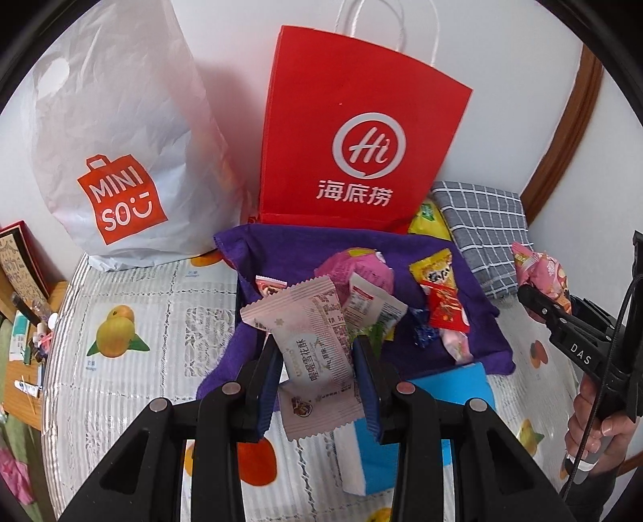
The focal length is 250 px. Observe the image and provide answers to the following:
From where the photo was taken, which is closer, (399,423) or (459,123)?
(399,423)

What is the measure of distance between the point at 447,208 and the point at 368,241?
6.81 inches

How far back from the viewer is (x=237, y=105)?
0.26 meters

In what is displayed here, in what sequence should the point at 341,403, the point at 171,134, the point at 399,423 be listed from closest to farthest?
the point at 399,423 → the point at 341,403 → the point at 171,134

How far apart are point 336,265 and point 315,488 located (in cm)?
21.6

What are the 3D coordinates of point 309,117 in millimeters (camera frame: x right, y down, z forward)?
(-7, -157, 204)

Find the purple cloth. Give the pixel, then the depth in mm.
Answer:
(289, 249), 311 mm

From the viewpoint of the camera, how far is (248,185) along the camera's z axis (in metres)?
0.35

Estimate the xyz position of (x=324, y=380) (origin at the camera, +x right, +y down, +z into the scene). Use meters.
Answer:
(0.003, 0.045, 0.104)

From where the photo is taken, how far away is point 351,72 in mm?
169

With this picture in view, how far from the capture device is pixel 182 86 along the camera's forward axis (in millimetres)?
136

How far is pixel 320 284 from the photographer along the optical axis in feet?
0.41

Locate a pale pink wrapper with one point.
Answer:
(313,357)

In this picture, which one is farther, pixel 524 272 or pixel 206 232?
pixel 206 232

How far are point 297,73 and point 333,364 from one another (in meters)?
0.23

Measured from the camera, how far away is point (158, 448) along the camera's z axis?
4.4 centimetres

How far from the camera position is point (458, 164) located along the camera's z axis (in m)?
0.40

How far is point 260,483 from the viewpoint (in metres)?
0.15

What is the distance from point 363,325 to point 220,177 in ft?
0.70
